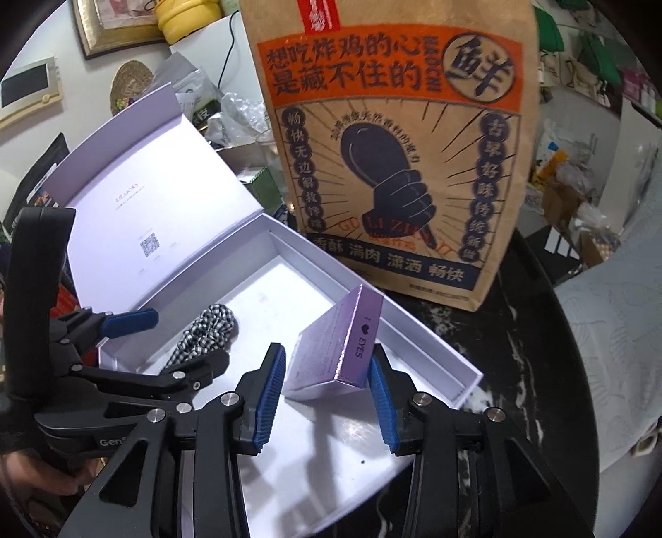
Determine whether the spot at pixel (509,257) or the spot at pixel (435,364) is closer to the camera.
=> The spot at pixel (435,364)
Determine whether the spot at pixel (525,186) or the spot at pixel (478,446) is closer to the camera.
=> The spot at pixel (478,446)
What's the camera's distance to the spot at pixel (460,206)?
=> 126 mm
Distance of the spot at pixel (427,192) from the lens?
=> 132 mm
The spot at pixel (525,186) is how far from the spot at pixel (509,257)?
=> 139 mm
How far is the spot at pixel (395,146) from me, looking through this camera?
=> 121 mm
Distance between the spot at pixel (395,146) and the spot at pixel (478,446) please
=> 142 mm
